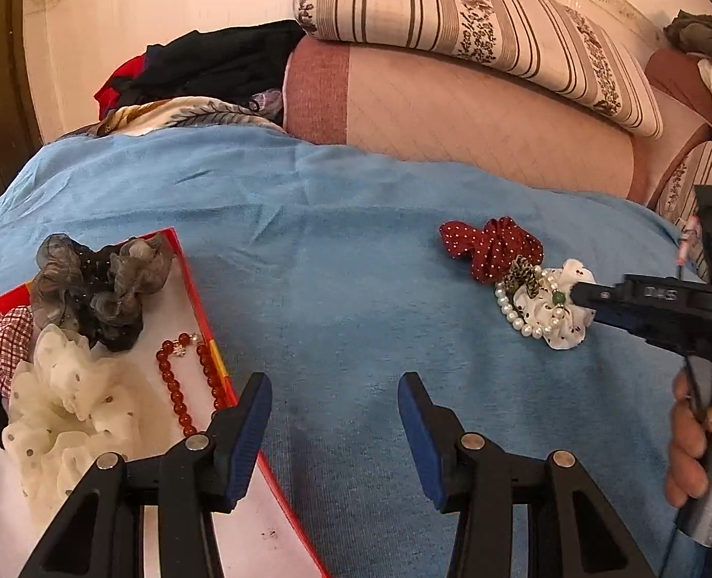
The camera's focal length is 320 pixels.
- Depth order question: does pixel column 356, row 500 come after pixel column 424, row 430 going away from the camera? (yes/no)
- yes
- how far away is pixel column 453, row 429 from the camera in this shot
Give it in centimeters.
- roughly 8.3 centimeters
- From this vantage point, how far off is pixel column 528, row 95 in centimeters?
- roughly 41.0 centimeters
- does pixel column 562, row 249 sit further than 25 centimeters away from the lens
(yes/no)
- yes
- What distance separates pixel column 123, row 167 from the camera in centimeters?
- roughly 32.9 centimeters
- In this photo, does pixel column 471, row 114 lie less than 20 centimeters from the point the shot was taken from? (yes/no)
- no
